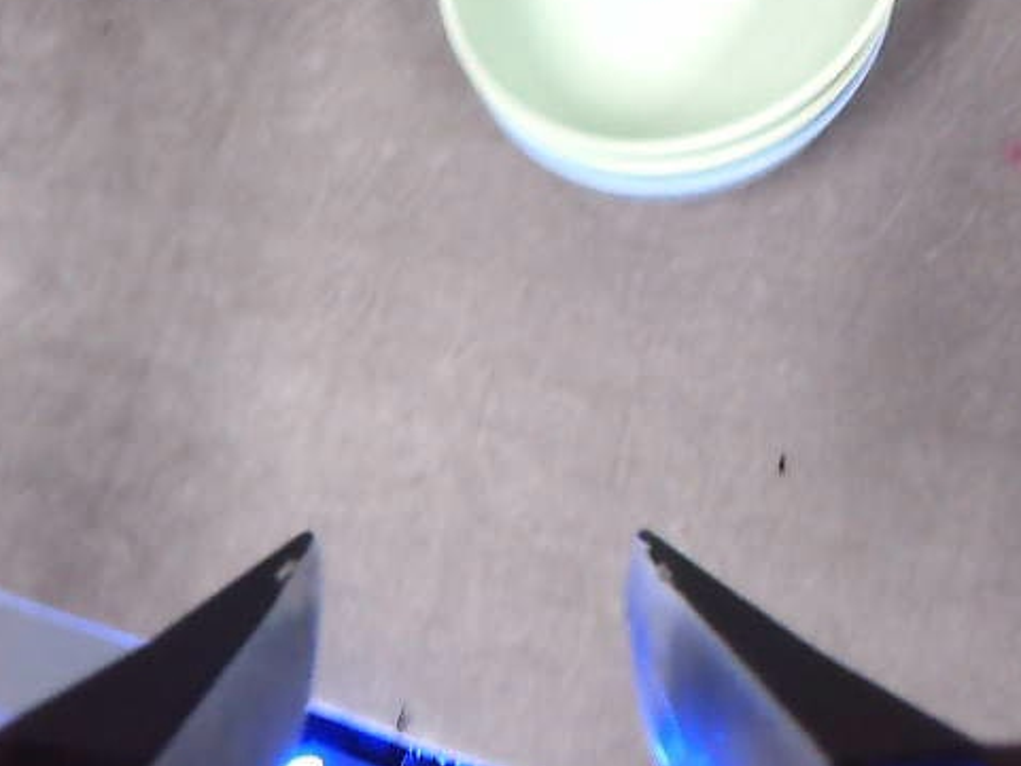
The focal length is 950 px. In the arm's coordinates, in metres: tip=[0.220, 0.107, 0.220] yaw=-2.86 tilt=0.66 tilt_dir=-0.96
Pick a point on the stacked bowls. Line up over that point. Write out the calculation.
Stacked bowls: at (673, 15)
Spot straight below the gripper: (619, 595)
Error right in the picture ≈ 0.029 m
Error up in the picture ≈ 0.214 m
Picture right, in the arm's axes = (cos(yaw), sin(yaw)) = (cos(-2.86), sin(-2.86)) = (-0.961, -0.278)
Picture up, in the arm's axes = (-sin(yaw), cos(yaw)) = (0.278, -0.961)
Move = error right × picture right + error up × picture up = 0.029 × (-0.961, -0.278) + 0.214 × (0.278, -0.961) = (0.032, -0.214) m
Goal = tip + move = (0.220, 0.107) + (0.032, -0.214) = (0.252, -0.107) m
Distance to move = √(0.032² + (-0.214)²) = 0.216 m
Lined up to begin with (within 0.02 m)? 0.216 ≥ 0.02, so no
